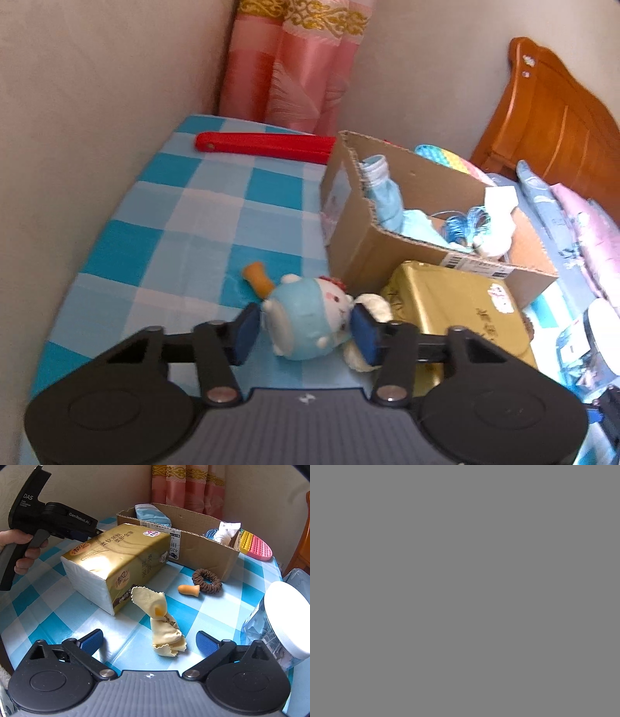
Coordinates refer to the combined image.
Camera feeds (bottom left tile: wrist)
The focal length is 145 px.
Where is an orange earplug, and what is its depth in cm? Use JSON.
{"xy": [189, 589], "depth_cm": 19.1}
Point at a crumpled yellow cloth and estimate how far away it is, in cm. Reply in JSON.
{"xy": [164, 620], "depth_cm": 12.2}
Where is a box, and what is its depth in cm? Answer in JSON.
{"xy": [201, 550], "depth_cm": 20.3}
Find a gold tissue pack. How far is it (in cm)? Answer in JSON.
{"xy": [116, 562], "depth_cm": 14.5}
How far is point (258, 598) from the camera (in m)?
0.20
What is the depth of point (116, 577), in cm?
14.0
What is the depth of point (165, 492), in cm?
50.4
